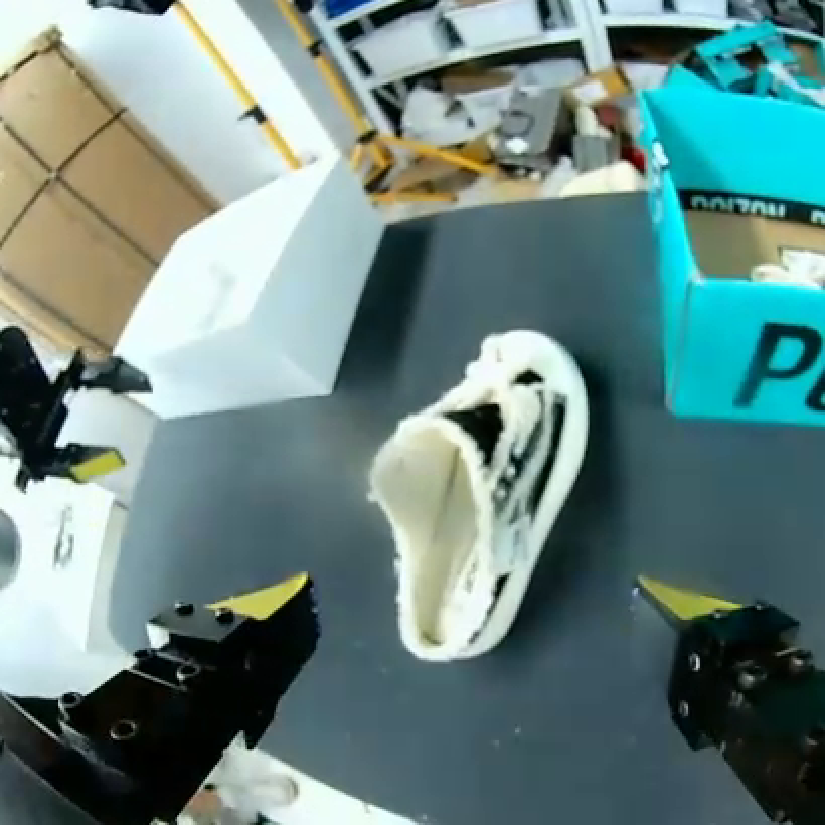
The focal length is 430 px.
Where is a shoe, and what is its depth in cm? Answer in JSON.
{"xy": [475, 483], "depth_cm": 23.3}
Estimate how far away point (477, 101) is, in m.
1.684
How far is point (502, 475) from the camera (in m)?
0.250
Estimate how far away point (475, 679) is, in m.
0.286
